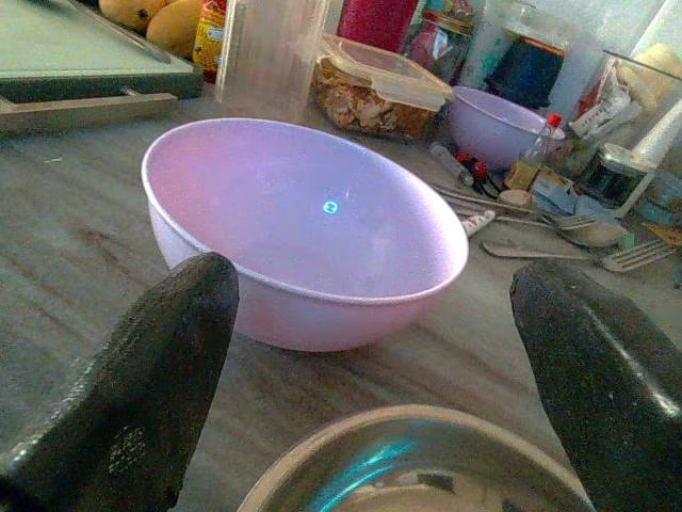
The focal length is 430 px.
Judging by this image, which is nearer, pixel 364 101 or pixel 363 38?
pixel 364 101

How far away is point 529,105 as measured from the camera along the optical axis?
1.805ft

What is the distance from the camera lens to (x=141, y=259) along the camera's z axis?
20.0cm

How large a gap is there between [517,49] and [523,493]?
1.843ft

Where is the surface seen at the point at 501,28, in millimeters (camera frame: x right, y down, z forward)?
(216, -293, 559)

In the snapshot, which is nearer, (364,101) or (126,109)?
(126,109)

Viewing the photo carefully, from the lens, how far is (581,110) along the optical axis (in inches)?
20.54

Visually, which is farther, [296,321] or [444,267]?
[444,267]

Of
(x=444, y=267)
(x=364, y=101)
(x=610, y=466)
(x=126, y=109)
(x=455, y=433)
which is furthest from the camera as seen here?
(x=364, y=101)

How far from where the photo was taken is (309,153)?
238 millimetres

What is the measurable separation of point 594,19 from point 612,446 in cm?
61.8

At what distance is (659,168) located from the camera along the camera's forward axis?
484mm

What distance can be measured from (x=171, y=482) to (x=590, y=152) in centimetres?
56.1

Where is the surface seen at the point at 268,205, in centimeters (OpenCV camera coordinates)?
(-3.8, -2.5, 23.2)

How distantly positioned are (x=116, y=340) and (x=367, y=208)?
18.1 cm

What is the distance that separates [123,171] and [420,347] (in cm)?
20.1

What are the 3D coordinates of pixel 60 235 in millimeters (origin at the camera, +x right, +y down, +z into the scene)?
(-128, -8, 198)

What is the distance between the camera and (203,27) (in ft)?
1.374

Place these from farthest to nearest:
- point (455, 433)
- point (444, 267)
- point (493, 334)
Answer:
point (493, 334) → point (444, 267) → point (455, 433)

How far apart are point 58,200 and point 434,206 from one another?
19.2 cm

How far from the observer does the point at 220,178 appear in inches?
8.44

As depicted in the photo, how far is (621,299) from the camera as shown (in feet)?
0.245

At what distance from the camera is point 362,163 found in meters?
0.238
